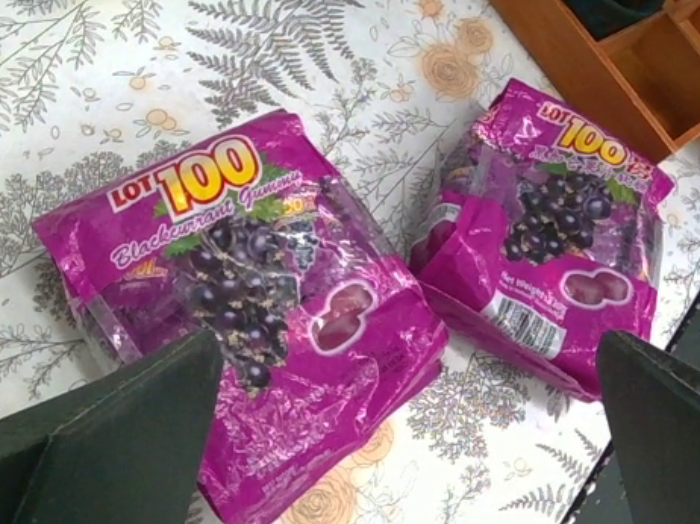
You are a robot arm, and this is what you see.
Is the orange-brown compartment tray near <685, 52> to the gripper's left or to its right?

right

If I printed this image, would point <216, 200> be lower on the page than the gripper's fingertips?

no

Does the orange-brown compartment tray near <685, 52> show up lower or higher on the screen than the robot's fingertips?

higher

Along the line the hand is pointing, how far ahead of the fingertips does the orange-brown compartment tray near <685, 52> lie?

approximately 34.7 cm

